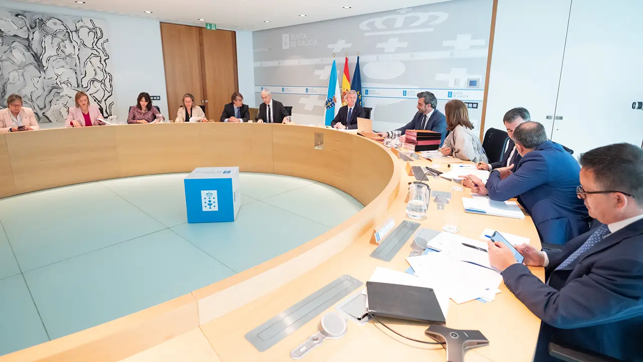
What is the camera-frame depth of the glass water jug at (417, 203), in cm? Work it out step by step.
Edge pixels: (420, 182), (415, 219)
True size across the view ≈ 20.0 cm
Size in the image = sqrt((420 - 415)^2 + (219 - 182)^2) = 37 px
Focal length ≈ 340 px
Depth = focal length * true size / size in the image = 340 * 20.0 / 37 = 183.8 cm
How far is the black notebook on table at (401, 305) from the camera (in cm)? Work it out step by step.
Edge pixels: (366, 297), (440, 306)
True size across the view ≈ 23.1 cm
Size in the image = sqrt((440 - 366)^2 + (306 - 297)^2) = 75 px
Depth = focal length * true size / size in the image = 340 * 23.1 / 75 = 104.7 cm
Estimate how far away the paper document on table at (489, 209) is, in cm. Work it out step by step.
Edge pixels: (462, 203), (522, 210)
True size across the view ≈ 35.8 cm
Size in the image = sqrt((522 - 462)^2 + (210 - 203)^2) = 60 px
Depth = focal length * true size / size in the image = 340 * 35.8 / 60 = 202.9 cm
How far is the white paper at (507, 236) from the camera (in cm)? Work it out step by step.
Edge pixels: (482, 232), (529, 242)
True size across the view ≈ 23.0 cm
Size in the image = sqrt((529 - 482)^2 + (242 - 232)^2) = 48 px
Depth = focal length * true size / size in the image = 340 * 23.0 / 48 = 162.9 cm
